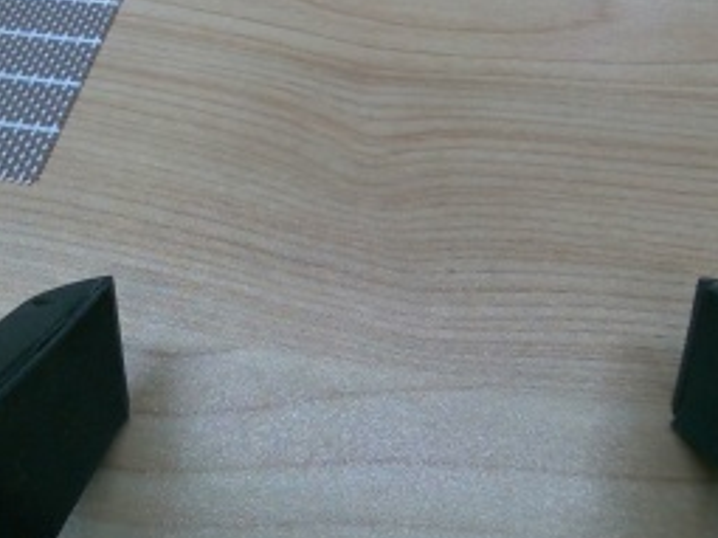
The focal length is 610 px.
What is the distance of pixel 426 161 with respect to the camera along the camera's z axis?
12.2cm

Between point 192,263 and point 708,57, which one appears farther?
point 708,57

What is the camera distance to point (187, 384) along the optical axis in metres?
0.101

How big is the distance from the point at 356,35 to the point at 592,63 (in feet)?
0.173

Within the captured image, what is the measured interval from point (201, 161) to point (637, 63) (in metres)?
0.097

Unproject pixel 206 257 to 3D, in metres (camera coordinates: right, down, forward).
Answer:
(-0.028, -0.002, 0.111)

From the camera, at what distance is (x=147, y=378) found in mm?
101

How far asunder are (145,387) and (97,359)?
0.024m

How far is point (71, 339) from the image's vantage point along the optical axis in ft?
0.237

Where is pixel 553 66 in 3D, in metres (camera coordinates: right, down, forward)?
(0.042, -0.044, 0.134)

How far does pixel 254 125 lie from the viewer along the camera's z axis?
0.125 m

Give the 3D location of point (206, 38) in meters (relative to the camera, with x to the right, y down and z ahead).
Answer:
(-0.034, -0.052, 0.136)

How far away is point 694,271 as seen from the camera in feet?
0.369

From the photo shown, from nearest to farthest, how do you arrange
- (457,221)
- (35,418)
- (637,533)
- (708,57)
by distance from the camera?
(35,418) < (637,533) < (457,221) < (708,57)

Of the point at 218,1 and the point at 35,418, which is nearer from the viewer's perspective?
the point at 35,418

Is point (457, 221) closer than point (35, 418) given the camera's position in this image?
No

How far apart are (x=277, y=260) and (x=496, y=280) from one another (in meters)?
0.040

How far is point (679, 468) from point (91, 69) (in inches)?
5.37

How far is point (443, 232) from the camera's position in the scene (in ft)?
0.377

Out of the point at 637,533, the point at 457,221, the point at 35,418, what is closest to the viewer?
the point at 35,418

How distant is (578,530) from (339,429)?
0.128ft

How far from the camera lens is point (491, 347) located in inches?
4.13

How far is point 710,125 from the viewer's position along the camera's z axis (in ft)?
0.420
